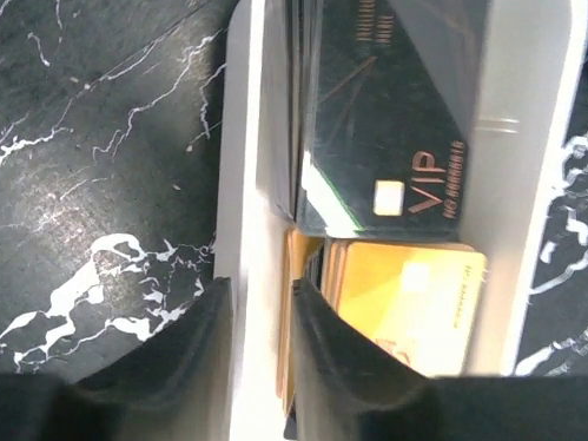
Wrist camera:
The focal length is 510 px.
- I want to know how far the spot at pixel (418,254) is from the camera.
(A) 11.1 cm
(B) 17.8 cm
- (B) 17.8 cm
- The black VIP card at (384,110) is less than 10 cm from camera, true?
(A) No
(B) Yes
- (A) No
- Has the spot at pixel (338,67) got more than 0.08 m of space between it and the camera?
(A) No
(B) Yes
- (B) Yes
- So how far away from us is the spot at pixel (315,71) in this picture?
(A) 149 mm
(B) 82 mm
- (A) 149 mm
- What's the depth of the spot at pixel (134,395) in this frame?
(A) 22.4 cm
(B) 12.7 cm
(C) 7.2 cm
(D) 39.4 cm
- (C) 7.2 cm
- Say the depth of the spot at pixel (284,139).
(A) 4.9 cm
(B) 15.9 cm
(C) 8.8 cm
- (B) 15.9 cm
